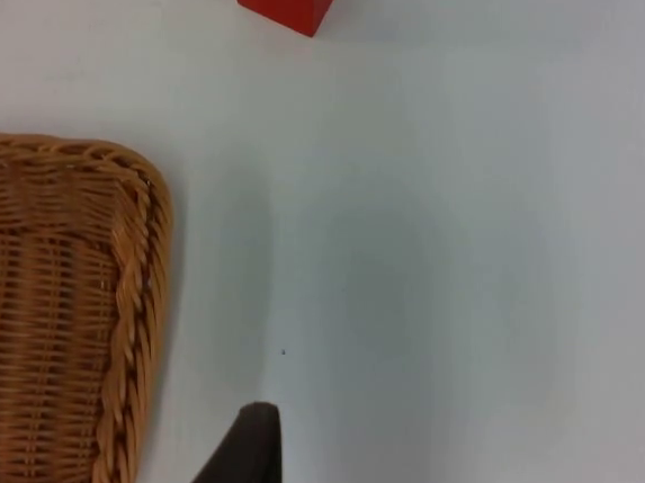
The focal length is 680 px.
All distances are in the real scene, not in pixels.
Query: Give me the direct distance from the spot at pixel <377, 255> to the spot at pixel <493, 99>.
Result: Approximately 0.112 meters.
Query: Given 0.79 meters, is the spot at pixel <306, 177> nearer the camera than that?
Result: yes
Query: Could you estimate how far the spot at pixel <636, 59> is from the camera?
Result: I'd estimate 0.401 meters.
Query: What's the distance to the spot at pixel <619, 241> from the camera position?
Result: Approximately 0.372 meters.
